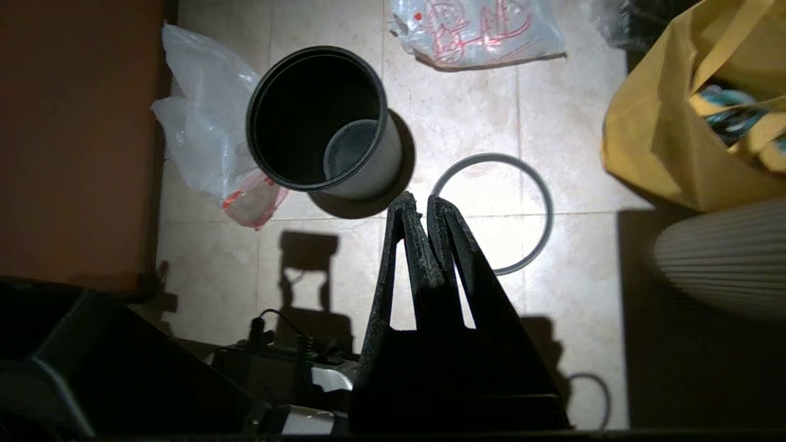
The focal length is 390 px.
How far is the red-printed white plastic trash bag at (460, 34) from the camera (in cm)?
81.5
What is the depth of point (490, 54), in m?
0.824
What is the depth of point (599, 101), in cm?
79.7
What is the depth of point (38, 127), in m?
0.763
